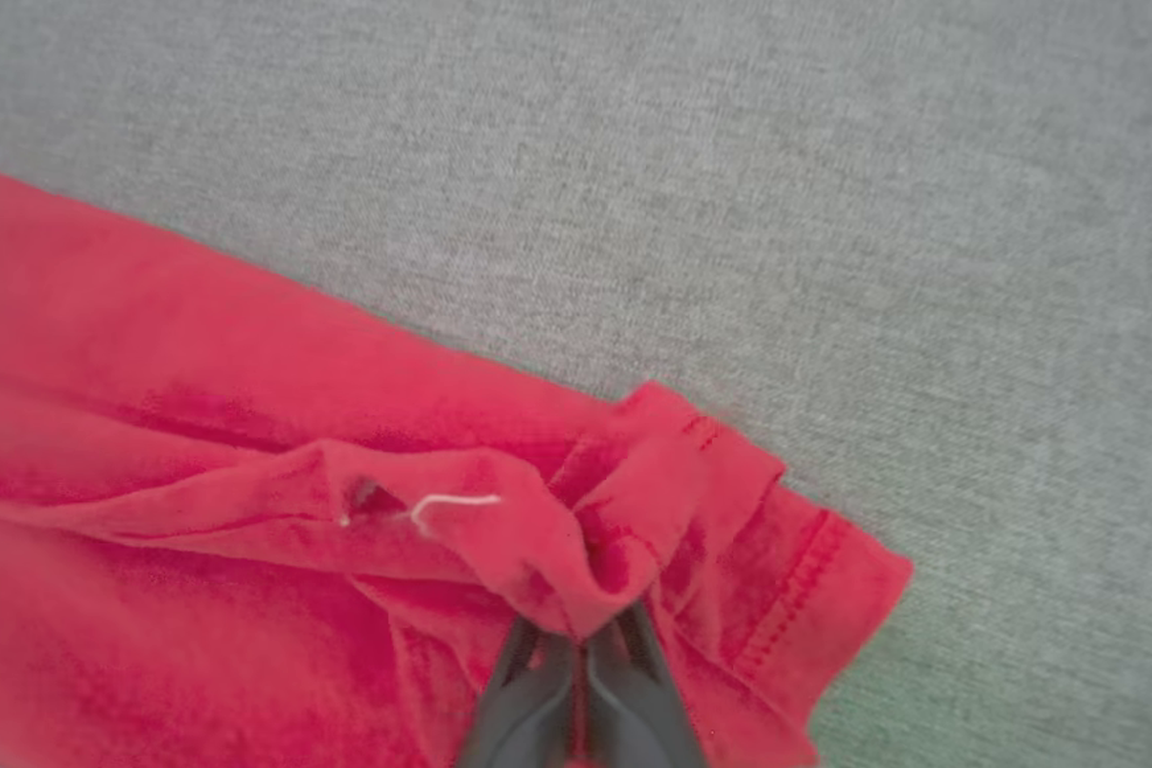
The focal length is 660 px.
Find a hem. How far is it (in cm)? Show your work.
Pixel: (803, 574)
Edge pixels: (767, 698), (871, 536)
Span in the image = sqrt((871 - 767)**2 + (698 - 536)**2) = 193 px
Physical span ~ 3.4 cm
Distance = focal length * physical span / span in the image = 660 * 3.4 / 193 = 11.6 cm
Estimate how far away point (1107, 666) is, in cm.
11.4
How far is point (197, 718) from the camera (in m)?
0.13
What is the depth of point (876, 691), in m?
0.12
